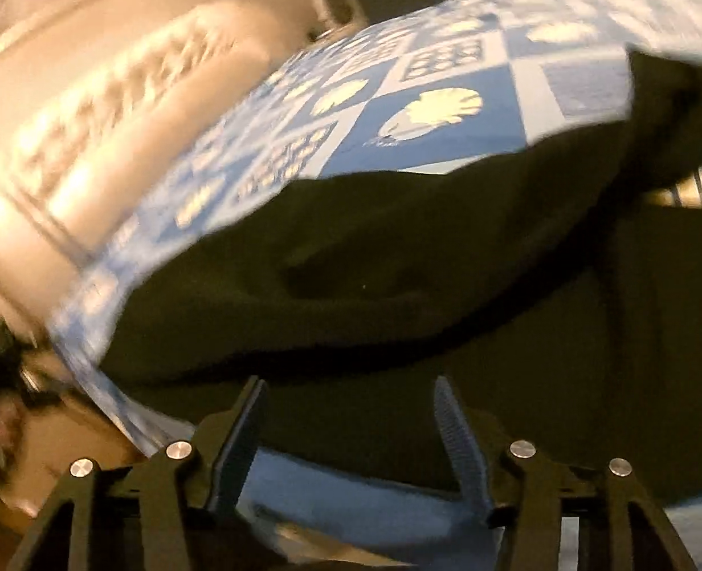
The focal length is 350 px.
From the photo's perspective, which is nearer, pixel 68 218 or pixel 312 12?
pixel 68 218

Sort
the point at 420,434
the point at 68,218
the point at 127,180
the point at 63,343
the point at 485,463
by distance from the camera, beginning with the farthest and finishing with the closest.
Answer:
the point at 127,180 > the point at 68,218 > the point at 63,343 > the point at 420,434 > the point at 485,463

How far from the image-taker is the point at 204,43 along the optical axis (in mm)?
1250

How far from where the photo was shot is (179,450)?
0.07m

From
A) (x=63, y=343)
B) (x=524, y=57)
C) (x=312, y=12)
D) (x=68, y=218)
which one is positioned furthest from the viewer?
(x=312, y=12)

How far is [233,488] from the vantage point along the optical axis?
74mm

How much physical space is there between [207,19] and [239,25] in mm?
175

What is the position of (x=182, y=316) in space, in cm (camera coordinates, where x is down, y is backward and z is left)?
(2.9, -31.0, 16.3)

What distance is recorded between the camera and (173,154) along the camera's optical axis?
1114 mm

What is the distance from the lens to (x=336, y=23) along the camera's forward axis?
83.51 inches

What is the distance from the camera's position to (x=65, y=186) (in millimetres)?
804

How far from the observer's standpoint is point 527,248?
172 millimetres

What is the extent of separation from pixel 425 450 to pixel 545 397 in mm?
59

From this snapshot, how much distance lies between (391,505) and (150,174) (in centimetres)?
125.4

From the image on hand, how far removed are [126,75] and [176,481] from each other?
1.54 m

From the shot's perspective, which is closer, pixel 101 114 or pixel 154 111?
pixel 101 114

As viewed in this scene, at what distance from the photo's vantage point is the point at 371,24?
240.7 centimetres

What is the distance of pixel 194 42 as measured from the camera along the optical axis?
121.5cm

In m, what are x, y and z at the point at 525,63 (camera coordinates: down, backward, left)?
(-0.301, -0.361, -0.234)

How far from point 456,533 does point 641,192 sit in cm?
22.2

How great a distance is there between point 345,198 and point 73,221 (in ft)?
3.30

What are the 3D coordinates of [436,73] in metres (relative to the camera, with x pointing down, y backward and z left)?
(-0.334, -0.469, -0.133)

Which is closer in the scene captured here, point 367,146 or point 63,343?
point 367,146
